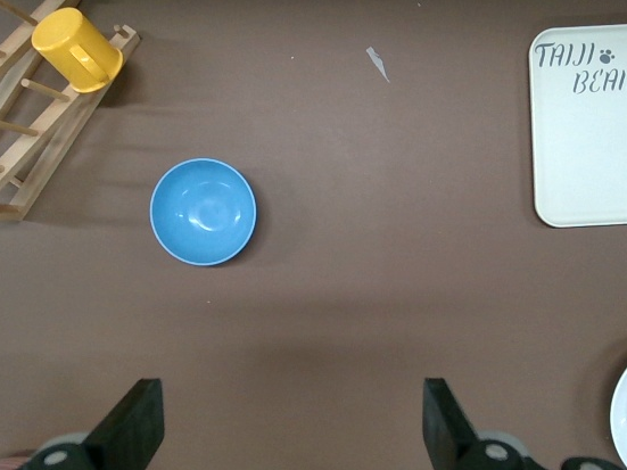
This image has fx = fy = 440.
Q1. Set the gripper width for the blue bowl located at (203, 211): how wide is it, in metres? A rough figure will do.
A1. 0.14 m

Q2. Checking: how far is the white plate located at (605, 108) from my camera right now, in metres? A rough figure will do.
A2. 0.58 m

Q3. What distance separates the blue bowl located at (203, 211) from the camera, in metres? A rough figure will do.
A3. 0.59 m

